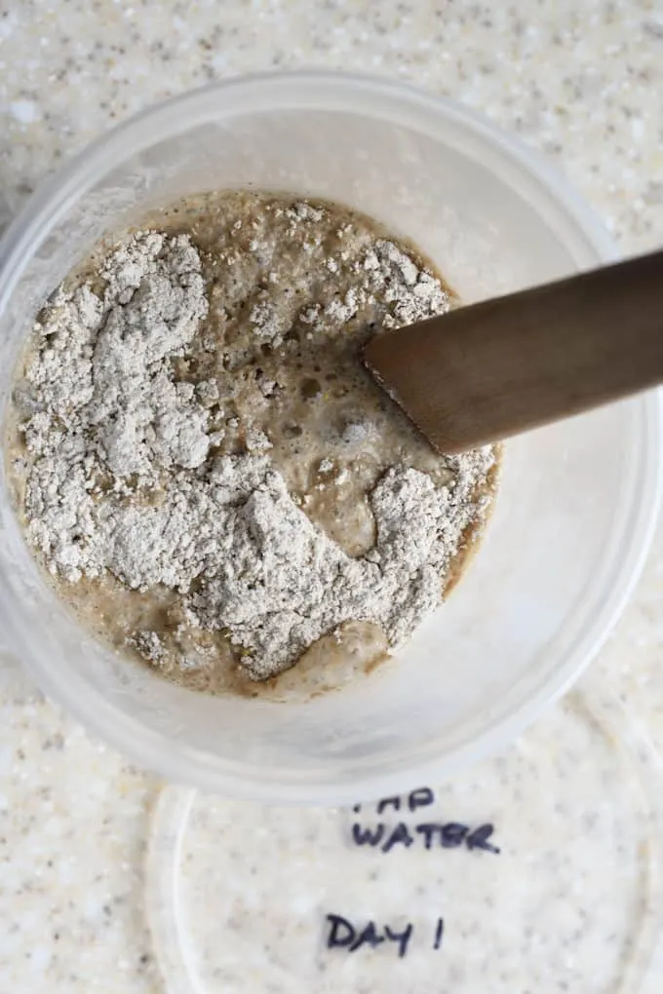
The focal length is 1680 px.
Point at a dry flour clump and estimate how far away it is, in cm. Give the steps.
Location: (203, 499)
Edges: (36, 332), (429, 610)
Apparent span = sqrt((429 - 36)**2 + (610 - 332)**2) = 481 px
Physical span ~ 7.8 cm
Depth = focal length * physical span / apparent span = 1680 * 7.8 / 481 = 27.2 cm
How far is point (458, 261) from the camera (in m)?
0.288
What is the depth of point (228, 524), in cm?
26.8
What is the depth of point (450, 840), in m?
0.309
